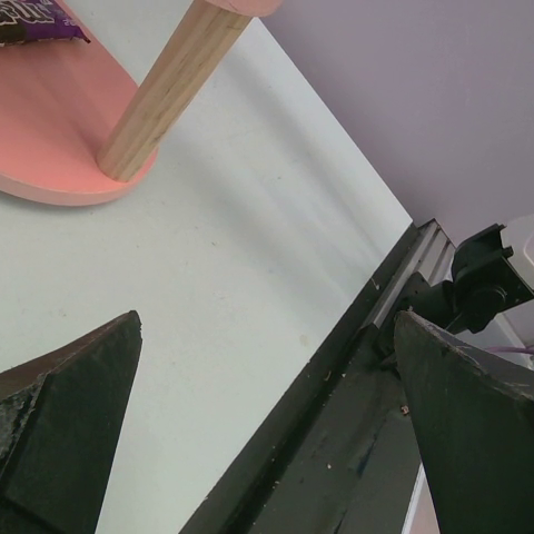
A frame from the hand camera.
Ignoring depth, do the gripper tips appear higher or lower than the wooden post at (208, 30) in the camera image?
lower

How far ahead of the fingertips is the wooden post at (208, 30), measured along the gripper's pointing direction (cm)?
16.2 cm

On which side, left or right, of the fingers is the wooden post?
left

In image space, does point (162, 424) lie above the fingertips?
no

